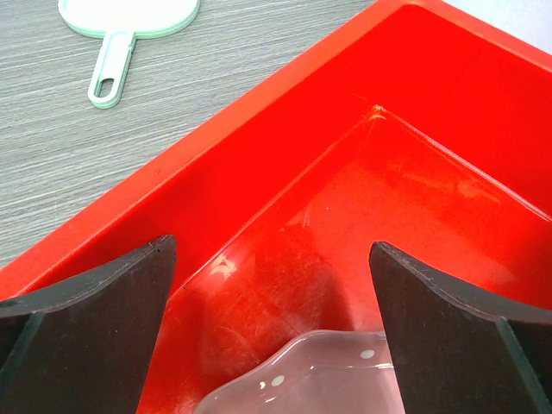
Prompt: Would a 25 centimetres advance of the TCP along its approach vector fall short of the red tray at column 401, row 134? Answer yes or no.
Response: no

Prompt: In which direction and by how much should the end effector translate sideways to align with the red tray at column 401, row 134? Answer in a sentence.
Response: It's 9.4 centimetres right.

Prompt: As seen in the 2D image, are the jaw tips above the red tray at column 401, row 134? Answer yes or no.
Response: No.

